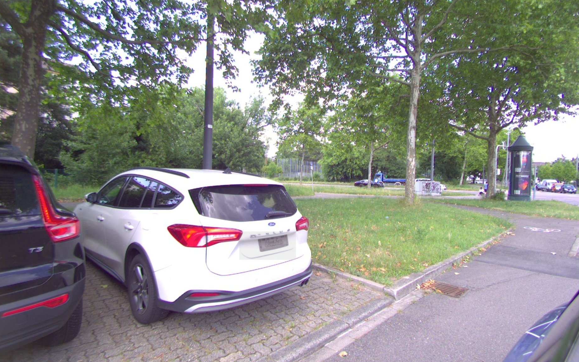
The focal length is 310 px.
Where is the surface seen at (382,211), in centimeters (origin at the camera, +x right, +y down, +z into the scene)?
(325, 102, 1098)

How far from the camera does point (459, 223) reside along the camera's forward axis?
9142 millimetres

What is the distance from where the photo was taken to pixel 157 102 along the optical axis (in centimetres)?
1169

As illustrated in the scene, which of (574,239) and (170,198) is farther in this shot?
(574,239)

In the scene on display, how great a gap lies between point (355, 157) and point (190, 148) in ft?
157

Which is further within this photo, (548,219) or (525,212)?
(525,212)

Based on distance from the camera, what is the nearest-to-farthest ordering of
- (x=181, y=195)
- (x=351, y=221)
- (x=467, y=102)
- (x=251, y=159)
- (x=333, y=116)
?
(x=181, y=195) → (x=351, y=221) → (x=467, y=102) → (x=251, y=159) → (x=333, y=116)

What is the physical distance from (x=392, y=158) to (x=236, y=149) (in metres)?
45.3

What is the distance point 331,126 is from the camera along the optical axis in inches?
1448

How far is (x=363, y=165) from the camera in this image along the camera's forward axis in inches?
2514

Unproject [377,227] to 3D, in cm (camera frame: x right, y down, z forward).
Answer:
(224, 113, 800)

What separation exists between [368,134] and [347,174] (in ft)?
156

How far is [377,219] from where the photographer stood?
29.1ft

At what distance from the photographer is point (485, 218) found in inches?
408

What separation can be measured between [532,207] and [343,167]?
48.9 m

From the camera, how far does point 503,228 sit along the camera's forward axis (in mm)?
8869

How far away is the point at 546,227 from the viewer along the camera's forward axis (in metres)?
9.64

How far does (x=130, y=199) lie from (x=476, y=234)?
7657 millimetres

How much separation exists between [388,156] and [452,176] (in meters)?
18.6

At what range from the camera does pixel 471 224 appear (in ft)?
29.9

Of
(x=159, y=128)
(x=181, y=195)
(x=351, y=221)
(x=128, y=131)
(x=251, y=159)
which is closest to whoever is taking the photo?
(x=181, y=195)

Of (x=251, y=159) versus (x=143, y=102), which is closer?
(x=143, y=102)

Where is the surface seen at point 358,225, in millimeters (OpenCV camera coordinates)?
(1790, 1113, 8131)
